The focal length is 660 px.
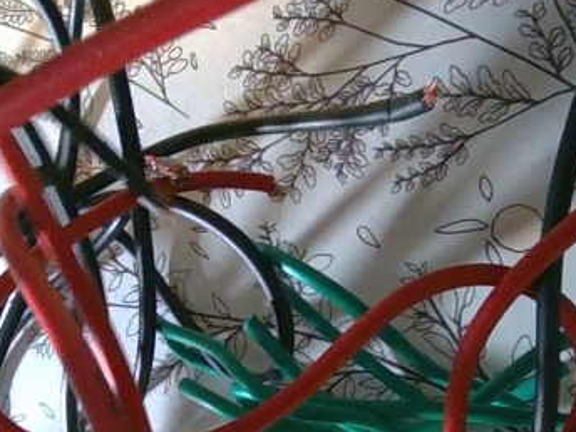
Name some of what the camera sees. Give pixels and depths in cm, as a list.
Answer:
- table (404, 36): 13.2 cm

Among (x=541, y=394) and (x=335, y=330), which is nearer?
(x=541, y=394)

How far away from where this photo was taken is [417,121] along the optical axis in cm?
13.1

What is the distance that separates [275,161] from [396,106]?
0.088 feet

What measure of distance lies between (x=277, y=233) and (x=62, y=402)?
7.0 centimetres

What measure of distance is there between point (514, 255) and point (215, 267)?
0.200 ft

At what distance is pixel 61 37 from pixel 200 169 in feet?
0.15

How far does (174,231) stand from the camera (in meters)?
0.15

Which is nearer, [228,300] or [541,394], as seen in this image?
[541,394]

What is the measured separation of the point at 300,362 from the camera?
0.444 ft

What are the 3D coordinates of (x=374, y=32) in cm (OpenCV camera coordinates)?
(1.7, -3.6, 13.4)

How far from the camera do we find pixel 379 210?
13.2cm

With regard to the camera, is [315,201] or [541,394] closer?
[541,394]

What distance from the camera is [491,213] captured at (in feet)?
0.41

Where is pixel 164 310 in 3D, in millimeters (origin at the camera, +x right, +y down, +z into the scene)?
(-28, 22, 146)

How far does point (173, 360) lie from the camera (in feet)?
0.48

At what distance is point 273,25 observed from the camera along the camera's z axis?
14.1 centimetres

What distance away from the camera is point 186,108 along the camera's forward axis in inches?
5.77
